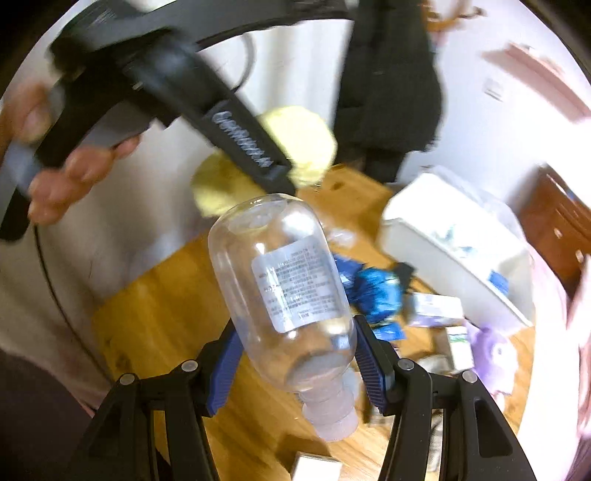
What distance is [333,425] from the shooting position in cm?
12.2

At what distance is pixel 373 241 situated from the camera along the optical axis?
0.378 meters

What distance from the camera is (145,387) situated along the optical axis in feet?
0.199

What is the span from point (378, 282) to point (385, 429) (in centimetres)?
18.1

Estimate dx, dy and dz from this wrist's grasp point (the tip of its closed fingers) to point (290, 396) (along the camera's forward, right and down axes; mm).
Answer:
(86, -11, 109)

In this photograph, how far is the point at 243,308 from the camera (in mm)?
93

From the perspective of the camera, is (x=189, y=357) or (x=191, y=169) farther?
(x=191, y=169)

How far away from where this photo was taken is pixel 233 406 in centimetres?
20.0

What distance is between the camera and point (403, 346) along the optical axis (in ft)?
0.862

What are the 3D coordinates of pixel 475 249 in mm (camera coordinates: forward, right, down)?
(301, 298, -19)

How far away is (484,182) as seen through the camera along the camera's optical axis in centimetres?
76.9

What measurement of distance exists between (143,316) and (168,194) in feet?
0.598

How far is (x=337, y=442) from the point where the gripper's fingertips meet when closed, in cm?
17.0

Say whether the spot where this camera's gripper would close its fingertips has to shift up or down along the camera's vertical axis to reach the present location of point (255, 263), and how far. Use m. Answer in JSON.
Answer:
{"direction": "up", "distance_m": 0.036}

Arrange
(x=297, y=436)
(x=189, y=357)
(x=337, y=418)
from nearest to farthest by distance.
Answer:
(x=337, y=418) → (x=297, y=436) → (x=189, y=357)

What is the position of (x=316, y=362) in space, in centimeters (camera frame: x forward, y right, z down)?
(9.0, 0.7, 4.3)

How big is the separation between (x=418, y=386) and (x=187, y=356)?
0.809 ft

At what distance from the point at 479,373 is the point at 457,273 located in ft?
0.474

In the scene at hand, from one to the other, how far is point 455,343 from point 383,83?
22.37 inches

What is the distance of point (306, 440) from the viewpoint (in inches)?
7.27

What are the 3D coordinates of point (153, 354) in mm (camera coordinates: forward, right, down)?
(218, -176, 113)

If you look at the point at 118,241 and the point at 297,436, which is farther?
the point at 118,241

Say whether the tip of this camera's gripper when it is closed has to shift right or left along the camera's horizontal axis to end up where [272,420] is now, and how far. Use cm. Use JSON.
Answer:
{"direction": "left", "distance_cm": 2.9}

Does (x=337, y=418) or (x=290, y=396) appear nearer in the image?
(x=337, y=418)

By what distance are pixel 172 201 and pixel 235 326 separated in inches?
11.63

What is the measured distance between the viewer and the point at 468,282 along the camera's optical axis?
25.7 cm

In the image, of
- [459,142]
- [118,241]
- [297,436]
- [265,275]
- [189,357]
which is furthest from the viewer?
[459,142]
